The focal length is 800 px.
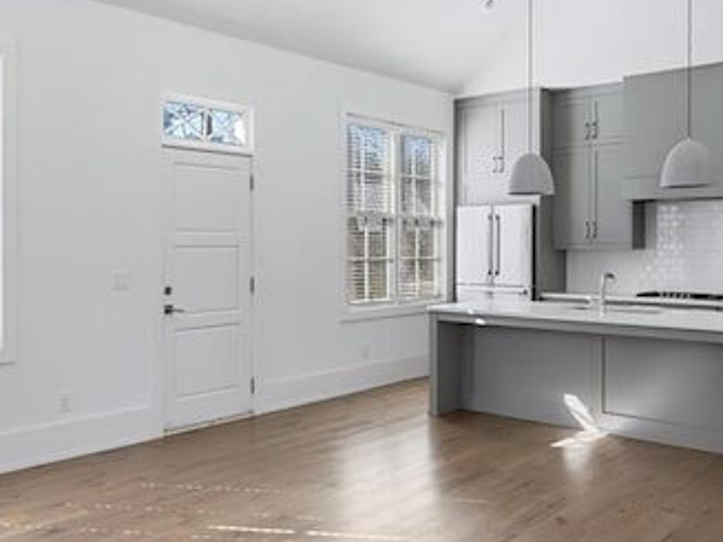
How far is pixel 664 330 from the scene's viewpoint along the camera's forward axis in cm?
515

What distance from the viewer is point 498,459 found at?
5126 millimetres

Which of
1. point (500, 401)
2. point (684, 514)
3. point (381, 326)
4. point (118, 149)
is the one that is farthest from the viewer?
point (381, 326)

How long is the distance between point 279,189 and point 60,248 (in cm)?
204

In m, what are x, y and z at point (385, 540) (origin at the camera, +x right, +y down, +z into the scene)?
(0.10, 1.23, 3.77)

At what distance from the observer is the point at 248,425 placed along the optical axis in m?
6.00

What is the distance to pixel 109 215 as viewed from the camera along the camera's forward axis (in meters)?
5.23

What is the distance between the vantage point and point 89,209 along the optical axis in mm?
5112

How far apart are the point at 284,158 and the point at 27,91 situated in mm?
2292

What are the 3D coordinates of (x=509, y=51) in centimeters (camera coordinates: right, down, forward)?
(145, -217, 792)

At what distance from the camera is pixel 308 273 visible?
6.79 meters

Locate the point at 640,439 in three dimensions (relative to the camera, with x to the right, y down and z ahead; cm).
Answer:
(186, 112, 562)

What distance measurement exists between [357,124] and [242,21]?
5.77 feet

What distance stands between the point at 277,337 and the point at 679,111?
3917 millimetres

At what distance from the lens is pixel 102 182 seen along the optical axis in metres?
5.18

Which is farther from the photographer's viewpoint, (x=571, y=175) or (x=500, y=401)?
(x=571, y=175)

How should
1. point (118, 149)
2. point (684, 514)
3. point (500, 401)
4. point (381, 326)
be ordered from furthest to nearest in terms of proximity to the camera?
point (381, 326) > point (500, 401) > point (118, 149) > point (684, 514)

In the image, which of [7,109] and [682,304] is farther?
[682,304]

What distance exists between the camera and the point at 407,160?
793 centimetres

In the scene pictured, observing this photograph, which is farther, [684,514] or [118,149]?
[118,149]

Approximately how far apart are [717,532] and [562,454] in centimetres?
134

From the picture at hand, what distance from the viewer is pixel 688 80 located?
6.91 metres

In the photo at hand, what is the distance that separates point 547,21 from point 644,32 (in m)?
0.93
